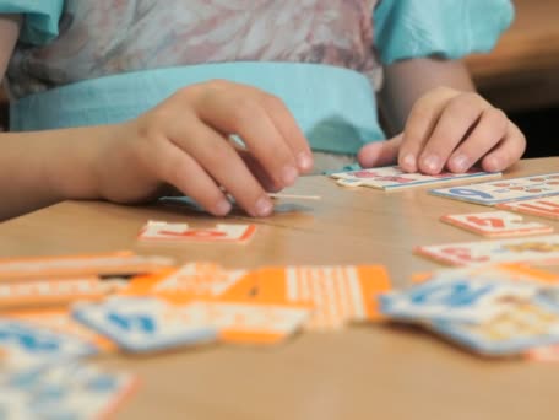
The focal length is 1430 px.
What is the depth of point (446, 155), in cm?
88.2
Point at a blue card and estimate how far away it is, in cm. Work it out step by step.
Pixel: (145, 323)
Endpoints: (72, 313), (217, 333)
Size in the image = √((217 − 72)² + (333 − 313)²) = 146 px
Physical size ≈ 5.4 cm
Distance = focal length × physical size ÷ size in the image = 1430 × 5.4 ÷ 146 = 52.9 cm
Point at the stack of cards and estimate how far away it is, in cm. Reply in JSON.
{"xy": [522, 312], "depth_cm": 53.6}
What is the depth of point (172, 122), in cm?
74.5
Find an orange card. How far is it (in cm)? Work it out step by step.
Pixel: (186, 283)
Endpoints: (121, 291), (247, 274)
Size in the image = √((247 − 121)² + (291 − 274)²) = 127 px
Physical size ≈ 5.2 cm
Distance = focal length × physical size ÷ size in the image = 1430 × 5.2 ÷ 127 = 58.6 cm
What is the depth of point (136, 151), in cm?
75.4
